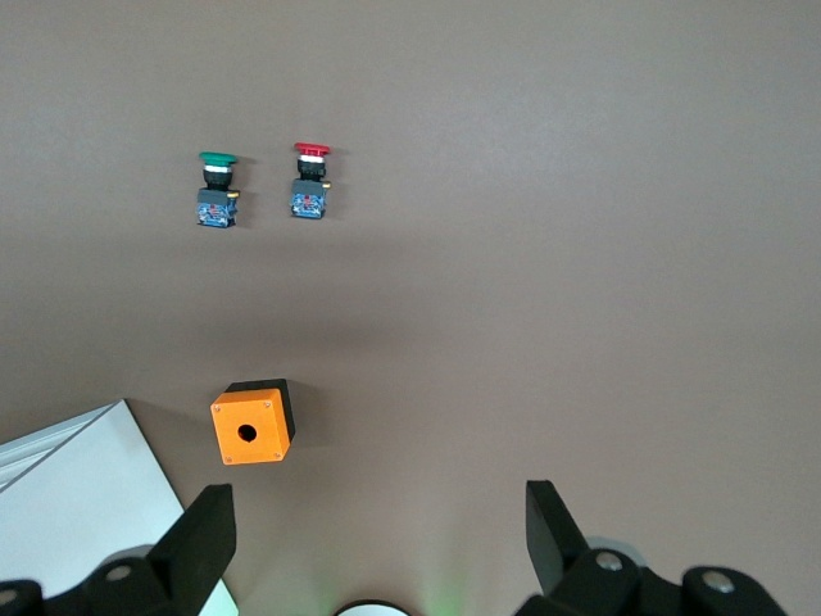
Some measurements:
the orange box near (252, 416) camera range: 56.3 centimetres.
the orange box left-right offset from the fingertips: 16.9 centimetres left.
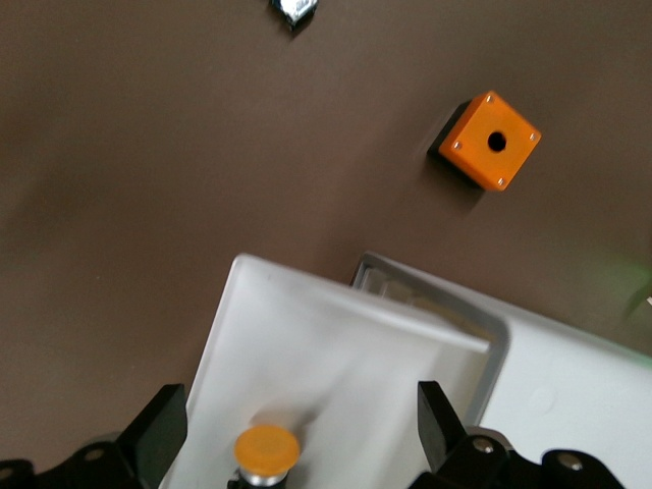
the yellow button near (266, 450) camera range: 23.2 centimetres.
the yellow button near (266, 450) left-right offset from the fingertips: 2.5 centimetres left.
